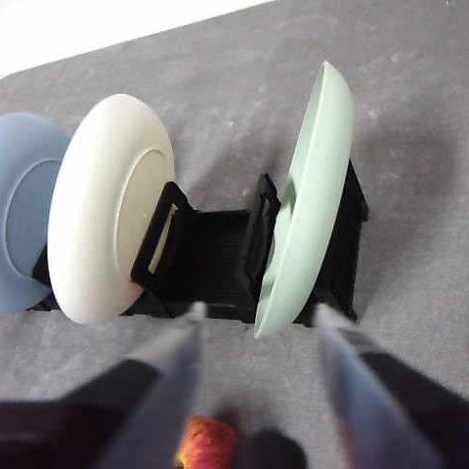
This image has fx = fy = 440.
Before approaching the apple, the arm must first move 1.3 in to the left and 6.2 in down.
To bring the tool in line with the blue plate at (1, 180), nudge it left.
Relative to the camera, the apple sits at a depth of 11.2 in.
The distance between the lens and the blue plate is 14.3 in.
